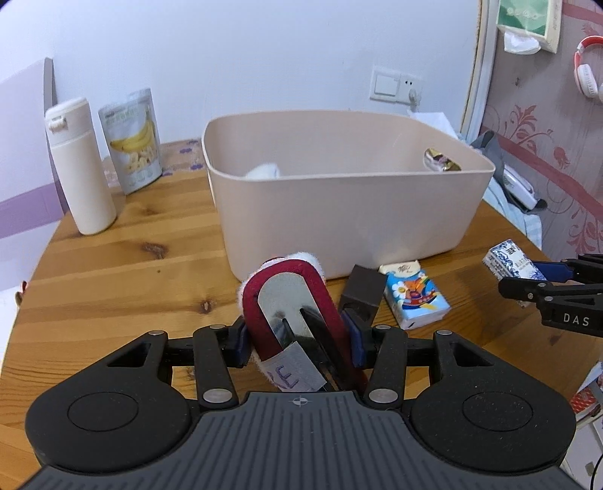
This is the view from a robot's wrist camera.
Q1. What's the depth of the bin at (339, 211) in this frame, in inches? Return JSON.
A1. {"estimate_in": 8.0}

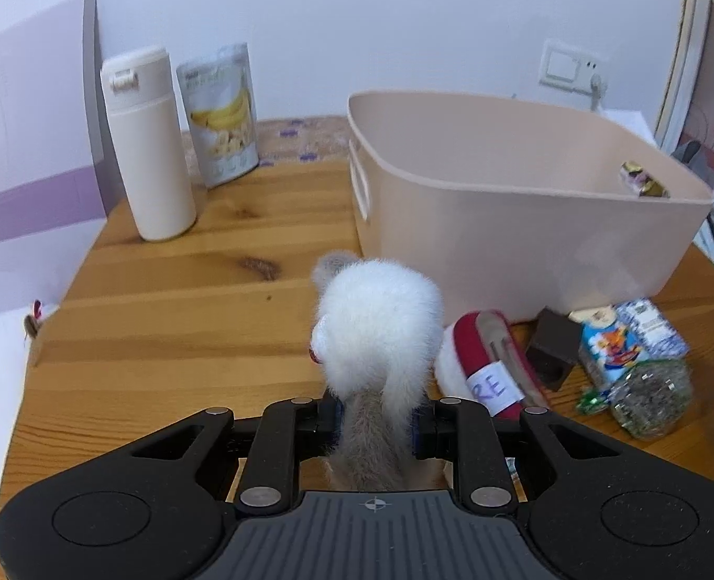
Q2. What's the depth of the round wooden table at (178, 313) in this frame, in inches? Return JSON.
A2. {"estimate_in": 11.0}

